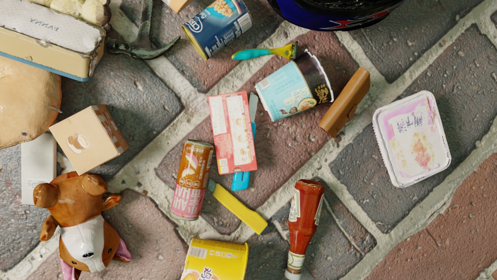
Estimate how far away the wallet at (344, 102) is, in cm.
69.1
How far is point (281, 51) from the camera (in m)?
0.673
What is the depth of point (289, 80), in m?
0.617
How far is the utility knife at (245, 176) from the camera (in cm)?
70.9
